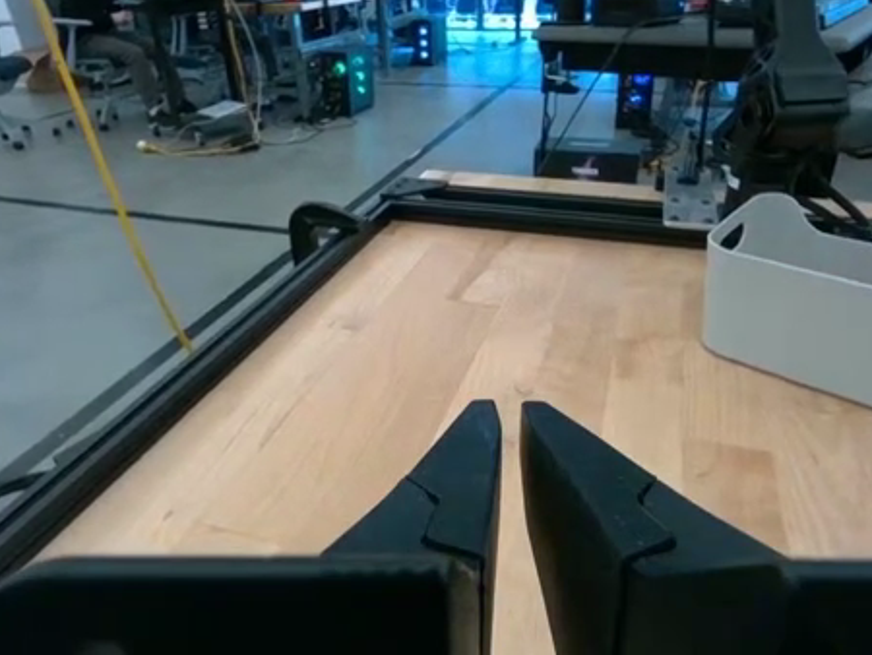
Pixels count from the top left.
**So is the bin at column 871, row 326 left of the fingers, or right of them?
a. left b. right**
b. right

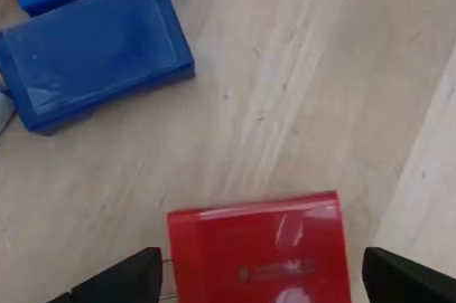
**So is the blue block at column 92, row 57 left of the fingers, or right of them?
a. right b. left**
b. left

